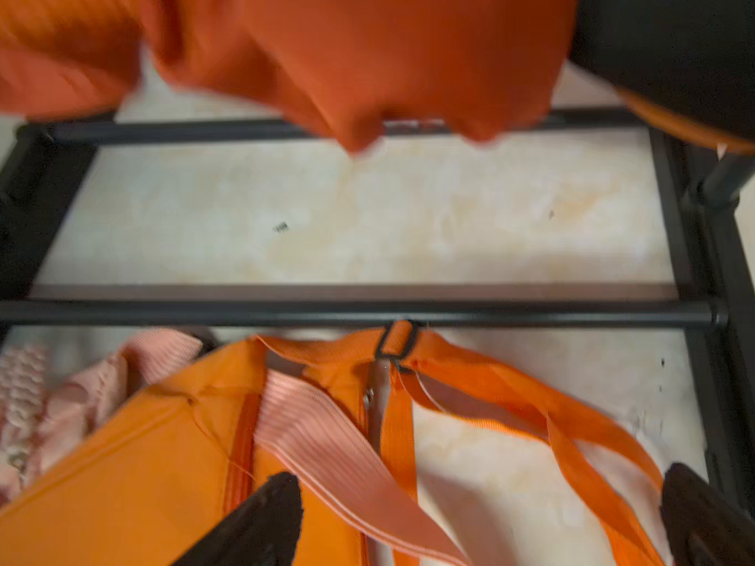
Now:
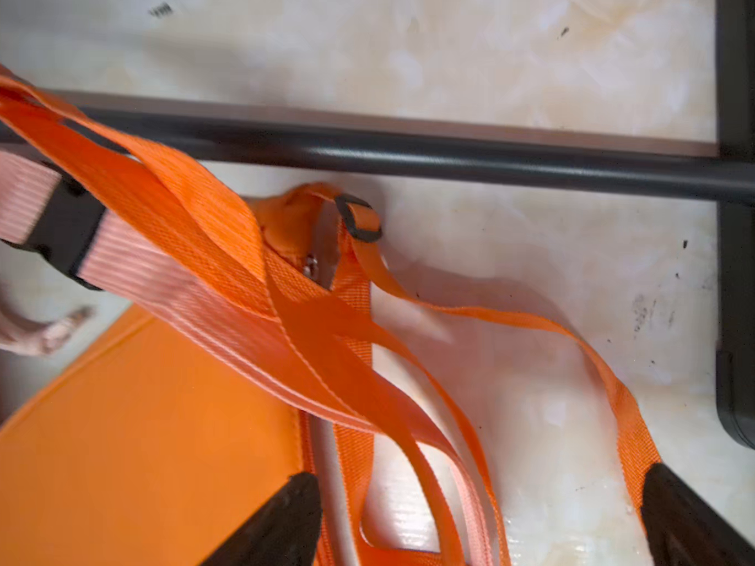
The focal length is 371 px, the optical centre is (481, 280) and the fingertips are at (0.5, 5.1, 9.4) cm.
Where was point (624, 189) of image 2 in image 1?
[606, 325]
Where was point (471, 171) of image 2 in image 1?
[492, 322]
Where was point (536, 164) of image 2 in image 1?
[539, 314]
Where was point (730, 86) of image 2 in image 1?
[676, 242]
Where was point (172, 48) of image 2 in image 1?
[287, 251]
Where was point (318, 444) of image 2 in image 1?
[376, 565]
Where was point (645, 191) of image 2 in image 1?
[622, 326]
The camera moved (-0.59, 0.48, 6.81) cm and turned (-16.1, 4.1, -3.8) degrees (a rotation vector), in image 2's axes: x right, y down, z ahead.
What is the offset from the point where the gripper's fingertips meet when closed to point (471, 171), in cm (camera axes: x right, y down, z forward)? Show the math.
Same point in image 1: (492, 322)
Lens distortion: small, but non-square pixels can throw off triangulation
Estimated depth ≈ 17.3 cm
Right of the camera ≈ -0.5 cm
Down from the camera ≈ -4.7 cm
Offset = (right, down, depth) - fingertips = (-0.5, -4.7, 17.3) - (0.5, 5.1, 9.4) = (-1.0, -9.8, 7.9) cm
Is that point where the fingertips would close? no
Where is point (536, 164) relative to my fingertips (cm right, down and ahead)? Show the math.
Same point in image 1: (539, 314)
Lens distortion: small, but non-square pixels can throw off triangulation
Estimated depth ≈ 17.1 cm
Right of the camera ≈ 2.5 cm
Down from the camera ≈ -5.0 cm
Offset = (right, down, depth) - fingertips = (2.5, -5.0, 17.1) - (0.5, 5.1, 9.4) = (2.0, -10.1, 7.7) cm
Is that point where the fingertips would close? no
